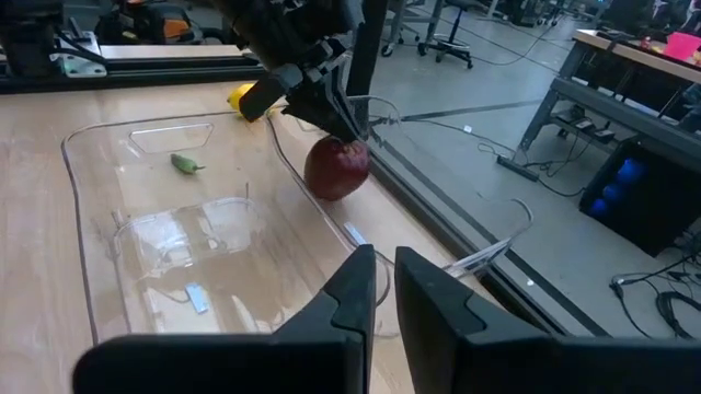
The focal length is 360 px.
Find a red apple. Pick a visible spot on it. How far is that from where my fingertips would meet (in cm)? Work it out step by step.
Where the fingertips would meet: pixel (386, 259), depth ≈ 10.9 cm
Red apple: pixel (336, 169), depth ≈ 39.2 cm
Forward = object depth - fingertip depth = 39.2 - 10.9 = 28.3 cm
Right of the fingertips ≈ -2.8 cm
Down from the fingertips ≈ -5.2 cm
Distance = sqrt(forward^2 + right^2 + down^2) = sqrt(28.3^2 + (-2.8)^2 + (-5.2)^2) = 28.9 cm
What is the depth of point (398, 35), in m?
4.21
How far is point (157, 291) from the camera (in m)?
0.31
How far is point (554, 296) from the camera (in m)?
1.58
